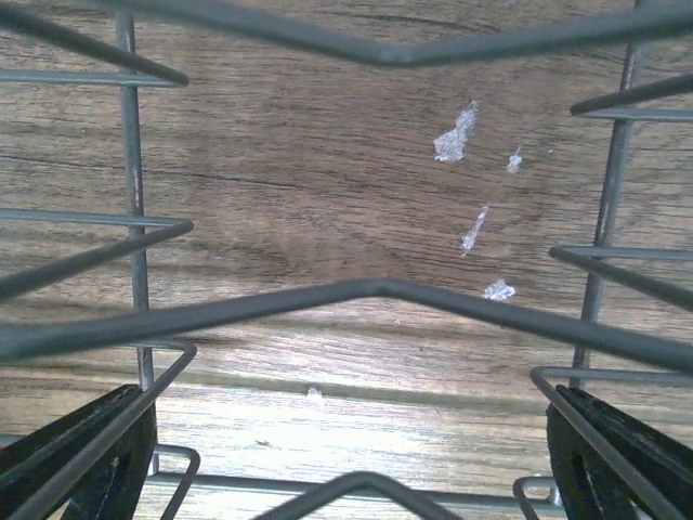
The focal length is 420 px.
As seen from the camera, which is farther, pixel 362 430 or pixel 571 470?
pixel 362 430

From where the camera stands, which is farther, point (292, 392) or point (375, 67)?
point (292, 392)

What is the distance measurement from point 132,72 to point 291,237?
0.060m

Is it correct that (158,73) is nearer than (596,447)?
No

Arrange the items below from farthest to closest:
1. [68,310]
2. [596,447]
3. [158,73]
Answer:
[68,310] → [158,73] → [596,447]

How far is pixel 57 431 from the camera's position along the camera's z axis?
0.068 metres

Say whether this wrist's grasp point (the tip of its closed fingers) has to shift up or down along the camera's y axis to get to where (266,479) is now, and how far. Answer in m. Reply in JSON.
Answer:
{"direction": "down", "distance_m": 0.038}

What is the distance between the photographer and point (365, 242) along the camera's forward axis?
4.69 inches

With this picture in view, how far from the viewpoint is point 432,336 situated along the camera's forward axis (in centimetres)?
12.5

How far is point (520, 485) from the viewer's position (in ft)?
0.438

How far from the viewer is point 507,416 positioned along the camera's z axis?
129mm

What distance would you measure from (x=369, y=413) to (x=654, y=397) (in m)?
0.086

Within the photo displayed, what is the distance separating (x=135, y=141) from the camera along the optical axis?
11.1 cm

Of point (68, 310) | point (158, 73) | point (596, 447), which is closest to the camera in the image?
point (596, 447)

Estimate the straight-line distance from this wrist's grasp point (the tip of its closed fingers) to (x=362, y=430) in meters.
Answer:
0.043

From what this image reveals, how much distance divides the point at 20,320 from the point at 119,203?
5.1 cm

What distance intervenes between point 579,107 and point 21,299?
0.552 feet

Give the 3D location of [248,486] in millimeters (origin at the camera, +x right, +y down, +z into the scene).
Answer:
(-32, 75, 139)

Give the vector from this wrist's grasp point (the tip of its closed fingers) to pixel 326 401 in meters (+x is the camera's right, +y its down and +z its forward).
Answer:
(-0.007, 0.010, 0.036)

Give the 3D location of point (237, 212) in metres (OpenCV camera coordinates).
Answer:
(-0.030, -0.013, 0.119)

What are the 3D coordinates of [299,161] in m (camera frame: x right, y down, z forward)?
(-0.012, -0.027, 0.115)

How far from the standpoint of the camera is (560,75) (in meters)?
0.107

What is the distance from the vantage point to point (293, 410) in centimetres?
13.2

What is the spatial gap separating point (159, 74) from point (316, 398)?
0.101 meters

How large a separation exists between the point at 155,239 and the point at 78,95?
0.045m

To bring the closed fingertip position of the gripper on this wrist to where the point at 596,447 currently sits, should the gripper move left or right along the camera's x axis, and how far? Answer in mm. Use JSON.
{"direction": "right", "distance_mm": 44}

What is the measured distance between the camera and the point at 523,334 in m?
0.123
